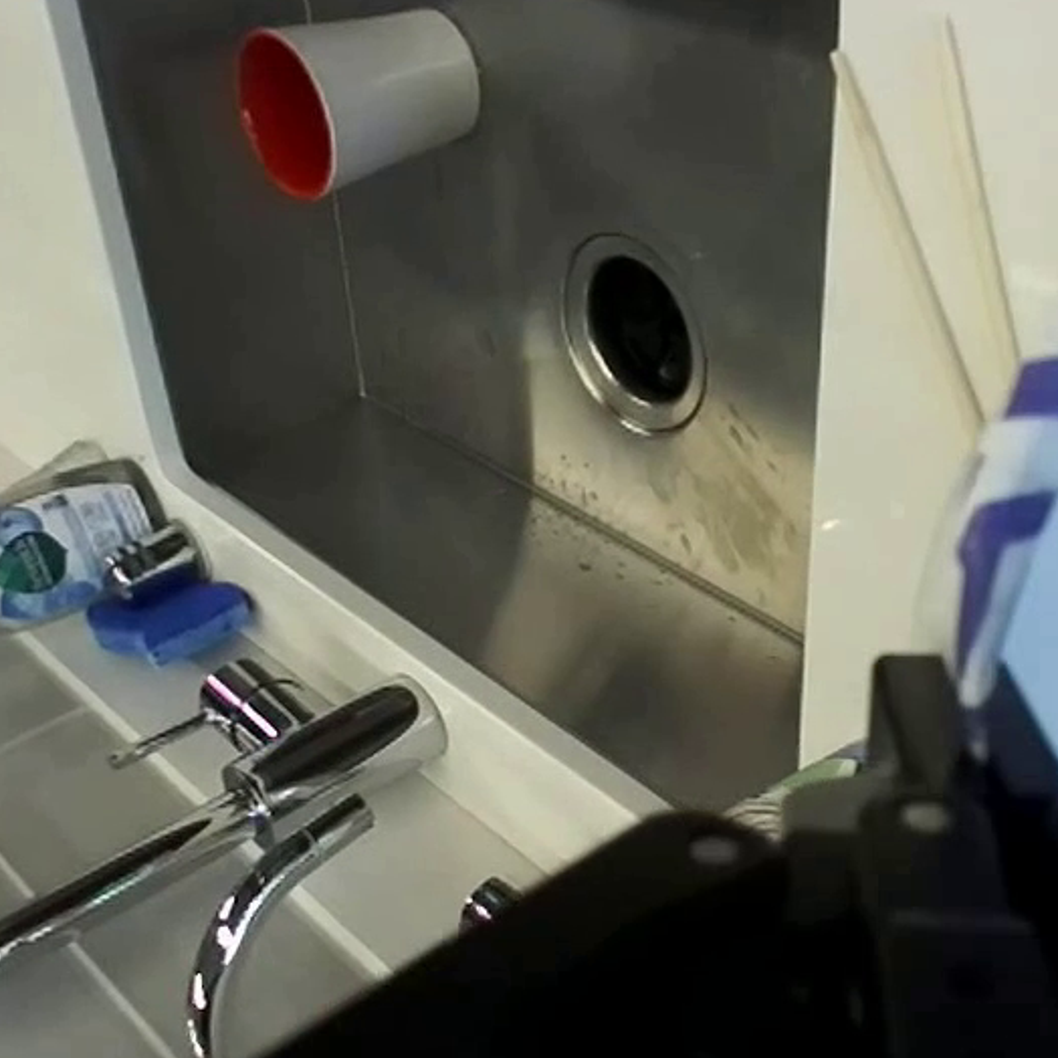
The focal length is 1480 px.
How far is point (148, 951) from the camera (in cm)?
78.2
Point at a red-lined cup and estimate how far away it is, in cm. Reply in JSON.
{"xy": [360, 87], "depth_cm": 80.2}
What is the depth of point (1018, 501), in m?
0.142
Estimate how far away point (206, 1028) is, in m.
0.573
